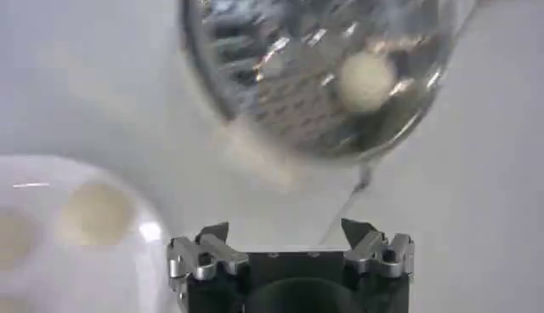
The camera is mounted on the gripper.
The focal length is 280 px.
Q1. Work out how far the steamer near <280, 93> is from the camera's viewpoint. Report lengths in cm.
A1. 32.9 cm

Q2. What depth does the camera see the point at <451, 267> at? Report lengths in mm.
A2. 704 mm

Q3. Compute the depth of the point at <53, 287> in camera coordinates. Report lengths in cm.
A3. 36.5 cm

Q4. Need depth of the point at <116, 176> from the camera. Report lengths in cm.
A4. 38.5 cm

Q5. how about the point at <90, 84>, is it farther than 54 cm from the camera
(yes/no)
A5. no

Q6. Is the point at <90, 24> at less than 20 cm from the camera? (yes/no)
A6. no

